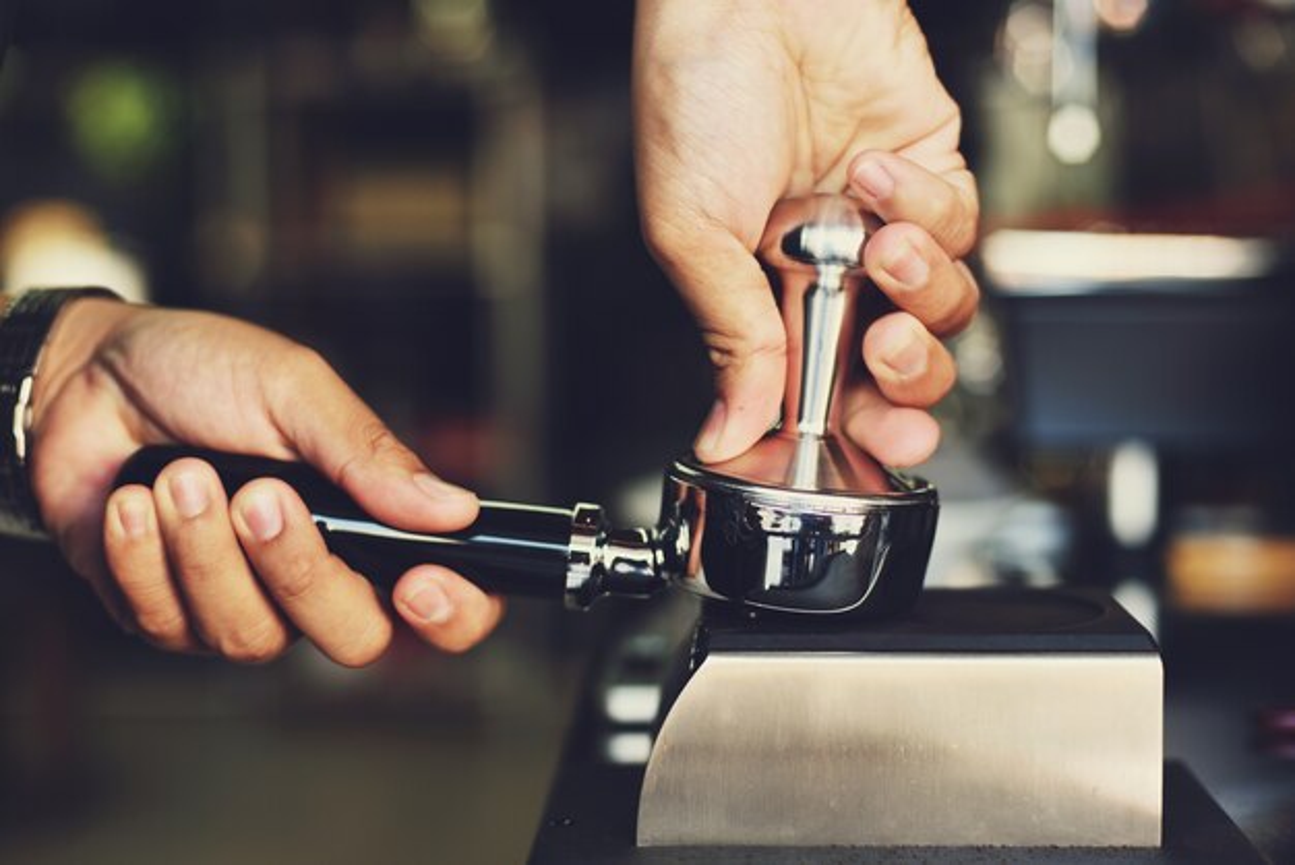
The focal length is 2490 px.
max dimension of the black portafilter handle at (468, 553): 14.0 cm
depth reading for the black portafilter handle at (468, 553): 63.6 cm
